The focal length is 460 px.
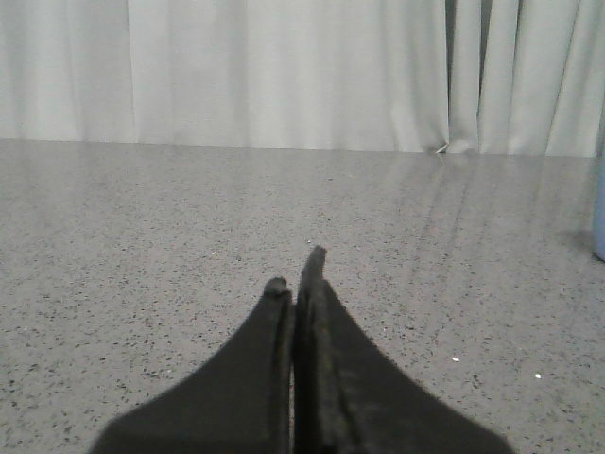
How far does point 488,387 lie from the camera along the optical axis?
24.7 cm

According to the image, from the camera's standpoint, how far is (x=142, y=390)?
234 mm

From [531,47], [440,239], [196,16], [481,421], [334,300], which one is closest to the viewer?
[334,300]

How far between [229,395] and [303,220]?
0.405 meters

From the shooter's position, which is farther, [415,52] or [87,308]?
[415,52]

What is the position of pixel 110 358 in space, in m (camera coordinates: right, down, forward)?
(-0.105, 0.083, 0.255)

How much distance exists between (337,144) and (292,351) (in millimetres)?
708

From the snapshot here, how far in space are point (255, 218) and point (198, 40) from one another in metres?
0.378

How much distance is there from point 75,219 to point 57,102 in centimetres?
37.6

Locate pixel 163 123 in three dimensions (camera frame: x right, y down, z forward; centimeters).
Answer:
(-22.8, -13.4, 75.5)

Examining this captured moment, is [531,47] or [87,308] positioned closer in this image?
[87,308]

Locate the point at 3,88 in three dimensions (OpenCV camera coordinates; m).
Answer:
(-0.462, -0.181, 0.720)

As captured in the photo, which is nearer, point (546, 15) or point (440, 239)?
point (440, 239)

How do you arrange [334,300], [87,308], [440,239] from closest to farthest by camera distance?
[334,300] → [87,308] → [440,239]

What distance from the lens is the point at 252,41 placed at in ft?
2.362

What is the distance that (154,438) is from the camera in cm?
5.3

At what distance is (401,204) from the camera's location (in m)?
0.531

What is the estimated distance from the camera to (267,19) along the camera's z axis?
71.1 cm

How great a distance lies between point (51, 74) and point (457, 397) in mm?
730

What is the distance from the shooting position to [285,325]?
96 millimetres

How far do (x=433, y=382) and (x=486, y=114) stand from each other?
0.640 metres

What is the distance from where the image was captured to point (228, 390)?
6.5 centimetres

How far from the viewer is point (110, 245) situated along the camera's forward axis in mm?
393
